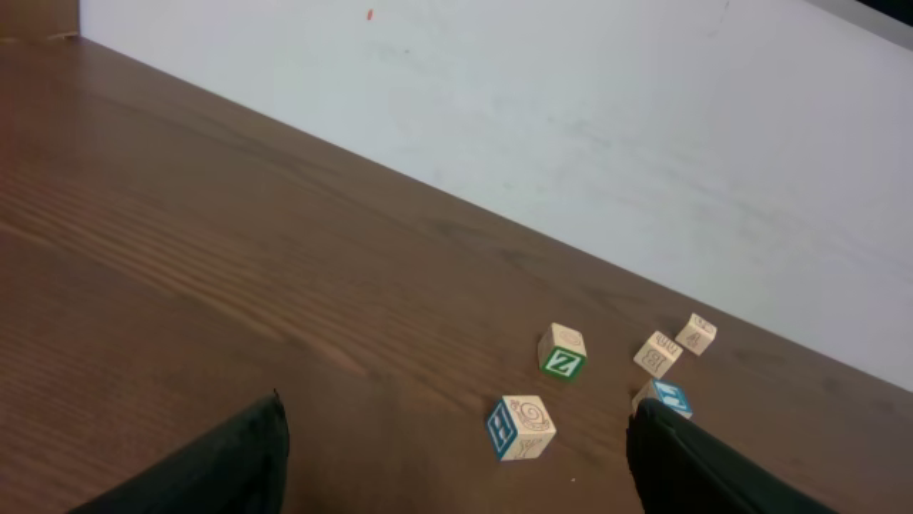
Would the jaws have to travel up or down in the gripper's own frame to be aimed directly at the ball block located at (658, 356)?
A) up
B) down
B
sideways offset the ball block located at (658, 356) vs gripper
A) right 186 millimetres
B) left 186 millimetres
A
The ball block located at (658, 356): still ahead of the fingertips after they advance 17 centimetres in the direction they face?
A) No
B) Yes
B
